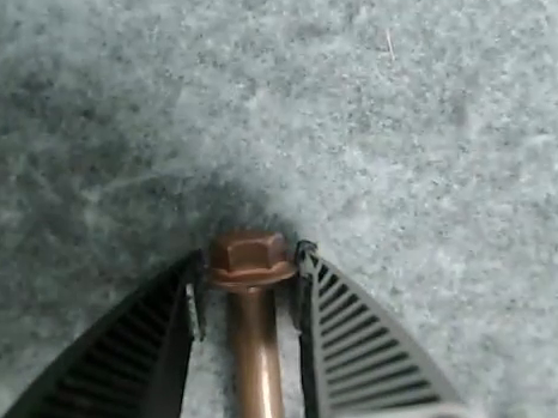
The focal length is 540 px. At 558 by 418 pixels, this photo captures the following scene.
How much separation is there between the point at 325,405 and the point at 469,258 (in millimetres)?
77

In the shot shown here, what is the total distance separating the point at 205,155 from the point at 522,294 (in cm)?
9.3

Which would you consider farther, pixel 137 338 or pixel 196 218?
pixel 196 218

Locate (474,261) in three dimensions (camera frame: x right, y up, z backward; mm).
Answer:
(51, -14, -144)

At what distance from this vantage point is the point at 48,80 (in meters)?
0.108

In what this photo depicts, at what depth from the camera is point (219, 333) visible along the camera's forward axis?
12.0 cm

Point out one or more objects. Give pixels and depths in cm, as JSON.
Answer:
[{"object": "copper bolt", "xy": [254, 347], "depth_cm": 11.6}]

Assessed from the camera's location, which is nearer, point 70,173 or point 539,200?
point 70,173

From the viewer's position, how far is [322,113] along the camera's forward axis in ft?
0.426

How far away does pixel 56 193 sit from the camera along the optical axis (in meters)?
0.108

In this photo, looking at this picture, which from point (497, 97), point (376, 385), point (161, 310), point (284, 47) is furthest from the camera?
point (497, 97)

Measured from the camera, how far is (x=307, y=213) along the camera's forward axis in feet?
0.420

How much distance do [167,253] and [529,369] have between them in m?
0.102

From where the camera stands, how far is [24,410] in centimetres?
7.8

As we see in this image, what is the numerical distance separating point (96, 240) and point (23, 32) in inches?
1.76

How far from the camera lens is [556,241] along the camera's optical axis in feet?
0.505

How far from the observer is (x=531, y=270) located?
0.150 m

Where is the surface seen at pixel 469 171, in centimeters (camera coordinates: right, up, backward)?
(5.0, 1.0, -14.4)
